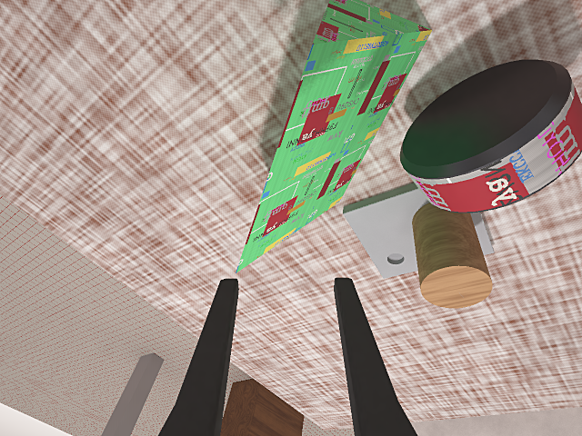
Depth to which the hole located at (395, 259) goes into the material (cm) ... 0.5
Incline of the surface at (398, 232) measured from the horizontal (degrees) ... 0
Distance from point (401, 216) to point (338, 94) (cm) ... 14.4
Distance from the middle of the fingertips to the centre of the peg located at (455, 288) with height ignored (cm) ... 12.4
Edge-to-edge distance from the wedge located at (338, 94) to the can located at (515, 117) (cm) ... 1.9
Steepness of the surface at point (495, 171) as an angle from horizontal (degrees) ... 0
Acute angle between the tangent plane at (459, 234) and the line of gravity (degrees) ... 0
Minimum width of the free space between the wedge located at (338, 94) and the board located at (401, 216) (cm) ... 0.6
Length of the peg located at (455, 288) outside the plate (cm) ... 6.5
